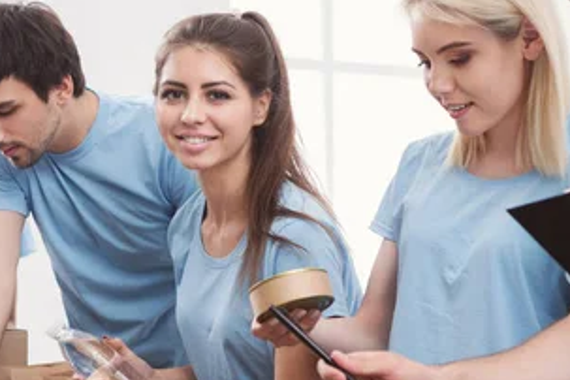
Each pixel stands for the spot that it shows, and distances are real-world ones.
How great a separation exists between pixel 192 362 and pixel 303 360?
35 cm

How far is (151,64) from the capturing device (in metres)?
4.29

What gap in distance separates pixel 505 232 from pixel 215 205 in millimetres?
461

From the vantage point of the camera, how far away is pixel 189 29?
1.95 meters

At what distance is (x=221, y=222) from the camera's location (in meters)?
1.89

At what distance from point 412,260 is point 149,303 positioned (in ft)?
2.30

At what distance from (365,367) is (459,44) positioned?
59 cm

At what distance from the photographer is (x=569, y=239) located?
118 centimetres

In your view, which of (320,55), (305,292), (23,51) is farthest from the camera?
(320,55)

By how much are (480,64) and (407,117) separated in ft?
12.5

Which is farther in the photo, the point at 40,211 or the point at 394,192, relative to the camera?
the point at 40,211

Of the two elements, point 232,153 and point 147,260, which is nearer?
point 232,153

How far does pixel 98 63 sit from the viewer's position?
4.26 metres

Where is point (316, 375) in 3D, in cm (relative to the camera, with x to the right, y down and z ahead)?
(4, 23, 156)

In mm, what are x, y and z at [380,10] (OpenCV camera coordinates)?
(410, -772, 5411)

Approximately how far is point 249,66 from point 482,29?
390 mm

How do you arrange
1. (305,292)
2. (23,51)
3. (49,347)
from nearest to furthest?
1. (305,292)
2. (23,51)
3. (49,347)

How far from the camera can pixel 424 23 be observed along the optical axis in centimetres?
173

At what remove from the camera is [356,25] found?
211 inches

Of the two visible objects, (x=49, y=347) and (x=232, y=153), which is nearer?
(x=232, y=153)

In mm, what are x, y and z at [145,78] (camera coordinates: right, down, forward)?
(-485, -391, 4317)

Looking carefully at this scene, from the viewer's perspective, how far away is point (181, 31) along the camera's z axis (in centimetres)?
196

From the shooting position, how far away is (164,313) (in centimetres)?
232
